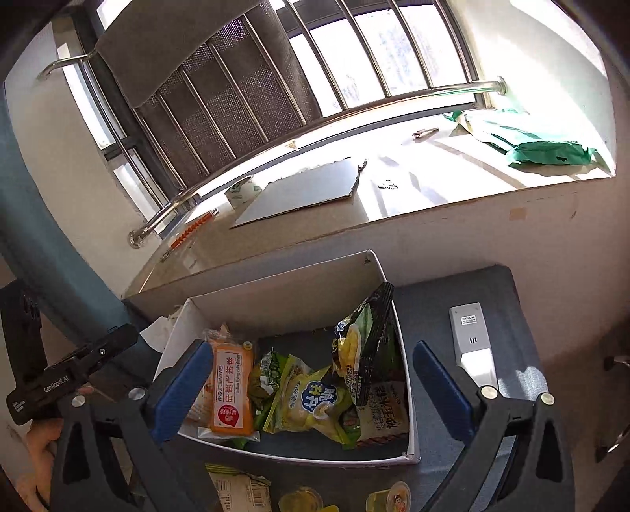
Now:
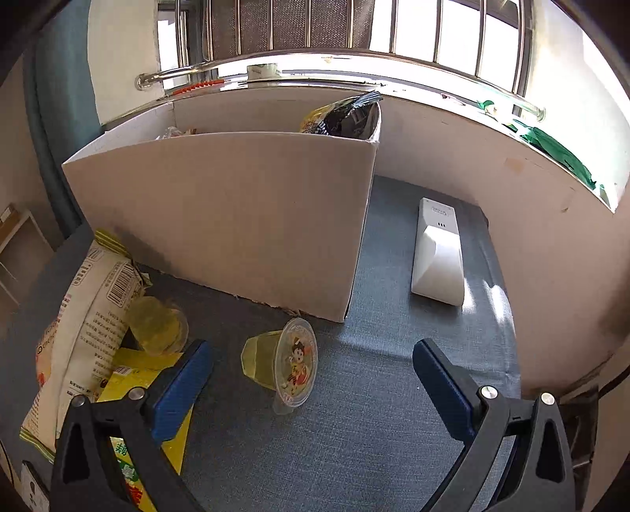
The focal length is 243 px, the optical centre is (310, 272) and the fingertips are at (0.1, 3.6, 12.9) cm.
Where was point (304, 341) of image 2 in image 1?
[401, 492]
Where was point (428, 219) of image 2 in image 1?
[461, 342]
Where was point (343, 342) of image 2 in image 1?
[422, 473]
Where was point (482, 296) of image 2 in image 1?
[517, 388]
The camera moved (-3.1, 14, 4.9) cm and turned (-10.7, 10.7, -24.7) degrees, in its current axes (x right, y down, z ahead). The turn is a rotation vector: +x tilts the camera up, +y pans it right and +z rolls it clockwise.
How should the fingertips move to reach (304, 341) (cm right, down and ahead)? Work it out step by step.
In image 1: (401, 492)
Lens distortion: too large to triangulate
Depth ≈ 12.5 cm
Right of the camera = (x - centre x) · depth / focal length = (304 - 310) · 12.5 / 243 = -0.3 cm
Down from the camera = (y - centre y) · depth / focal length = (341 - 272) · 12.5 / 243 = 3.5 cm
From the fingertips = (right, down, depth) - fingertips = (-0.3, 3.5, 12.5) - (0.1, 3.6, 12.9) = (-0.4, -0.1, -0.4) cm
Would closing now pinch that exact spot? yes
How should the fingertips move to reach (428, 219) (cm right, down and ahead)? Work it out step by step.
In image 1: (461, 342)
Lens distortion: too large to triangulate
Depth ≈ 21.9 cm
Right of the camera ≈ 11.9 cm
Down from the camera ≈ -5.3 cm
From the fingertips = (right, down, depth) - fingertips = (11.9, -5.3, 21.9) - (0.1, 3.6, 12.9) = (11.8, -8.9, 9.0) cm
Would closing now pinch that exact spot? no
